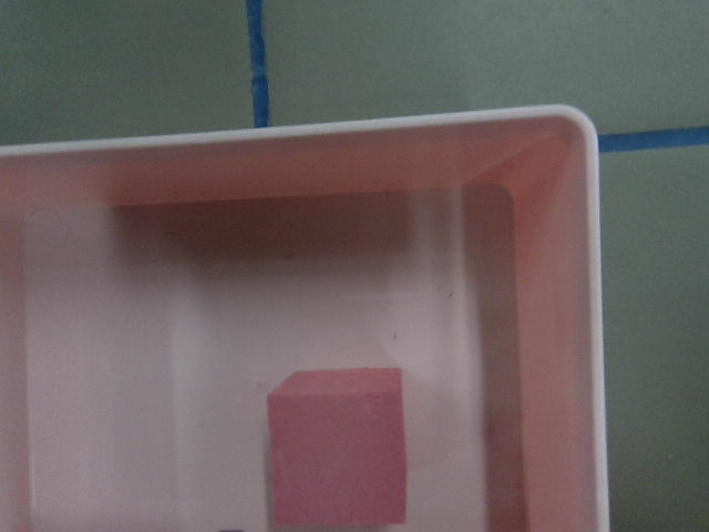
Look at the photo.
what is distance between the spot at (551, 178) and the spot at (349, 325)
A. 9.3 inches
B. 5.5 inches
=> B
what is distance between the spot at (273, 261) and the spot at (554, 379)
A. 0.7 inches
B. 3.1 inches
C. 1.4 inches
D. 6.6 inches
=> D
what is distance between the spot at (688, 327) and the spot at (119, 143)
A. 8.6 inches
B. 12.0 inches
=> B
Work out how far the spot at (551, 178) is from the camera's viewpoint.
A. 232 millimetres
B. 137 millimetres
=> A
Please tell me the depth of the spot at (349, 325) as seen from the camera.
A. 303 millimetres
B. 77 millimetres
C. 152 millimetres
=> A
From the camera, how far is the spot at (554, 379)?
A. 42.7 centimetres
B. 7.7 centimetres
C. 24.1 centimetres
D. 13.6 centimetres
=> C
